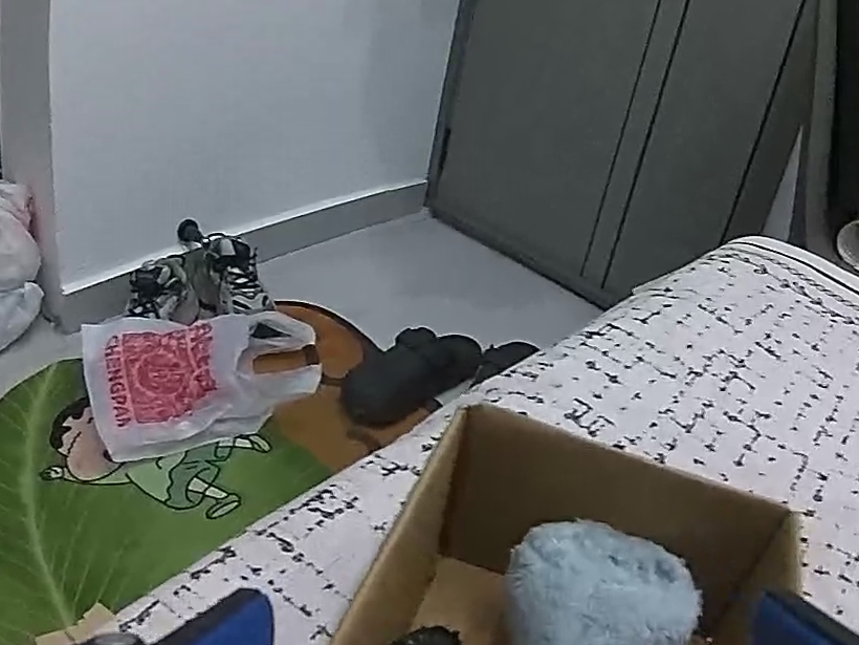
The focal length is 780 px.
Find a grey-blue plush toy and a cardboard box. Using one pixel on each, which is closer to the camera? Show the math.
Grey-blue plush toy: pixel (599, 613), depth: about 28.5 cm
Cardboard box: pixel (501, 475), depth: about 35.0 cm
Comparison: 28.5 < 35.0
Closer to the camera: grey-blue plush toy
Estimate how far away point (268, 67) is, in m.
1.25
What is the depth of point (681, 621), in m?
0.29
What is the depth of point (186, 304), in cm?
119.8
